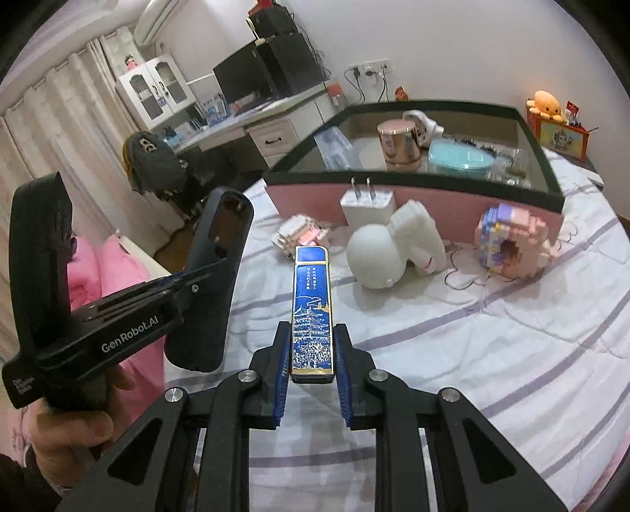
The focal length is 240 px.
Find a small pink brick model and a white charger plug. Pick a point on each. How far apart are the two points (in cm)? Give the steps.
Small pink brick model: pixel (301, 234), depth ≈ 21.2 cm
White charger plug: pixel (368, 207), depth ≈ 17.0 cm
Offset across the image ≈ 5.2 cm
Depth offset = 21.2 - 17.0 = 4.2 cm
Distance = √(offset across the image² + depth offset²) = √(5.2² + 4.2²) = 6.7 cm
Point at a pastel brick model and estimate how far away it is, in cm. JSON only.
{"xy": [512, 244], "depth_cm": 11.6}
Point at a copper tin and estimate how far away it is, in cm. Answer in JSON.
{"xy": [398, 144], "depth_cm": 22.2}
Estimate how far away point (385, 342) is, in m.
0.142
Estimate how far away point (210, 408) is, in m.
0.063
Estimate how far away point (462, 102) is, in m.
0.230
